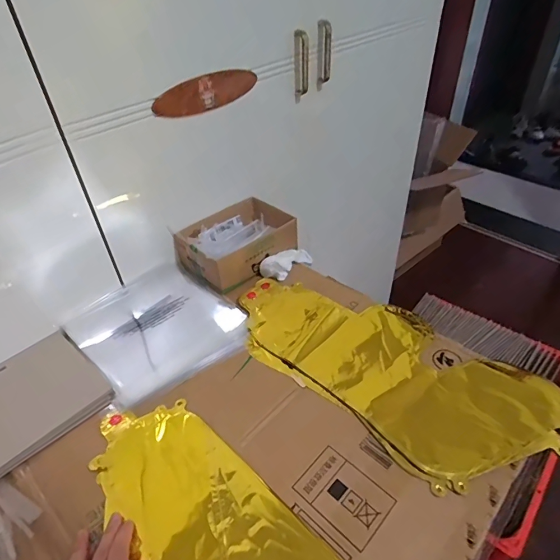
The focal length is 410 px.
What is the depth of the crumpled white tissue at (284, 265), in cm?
71.7
